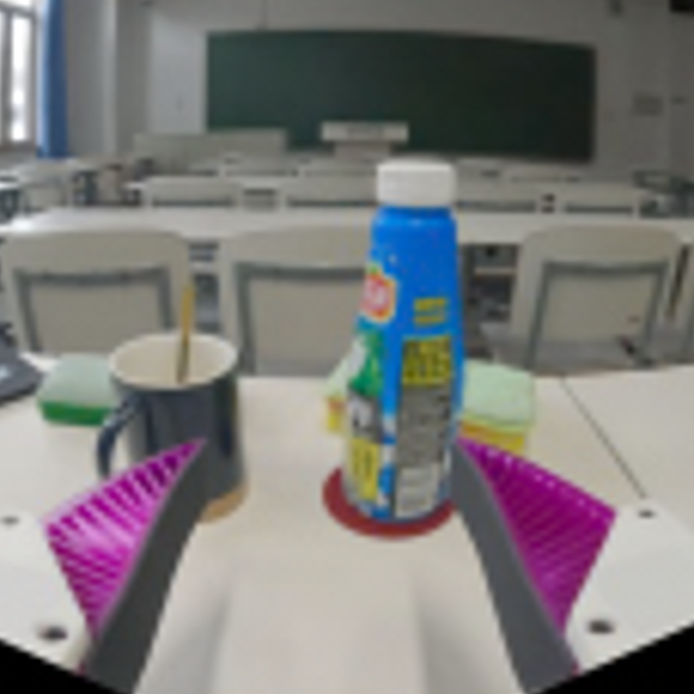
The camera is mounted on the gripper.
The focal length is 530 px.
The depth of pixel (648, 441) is 39.0 cm.
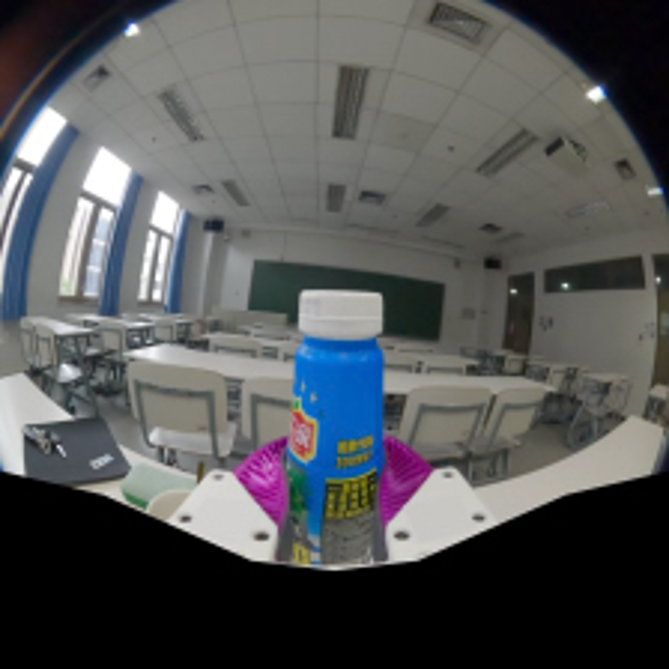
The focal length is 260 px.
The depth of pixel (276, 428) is 96.7 cm.
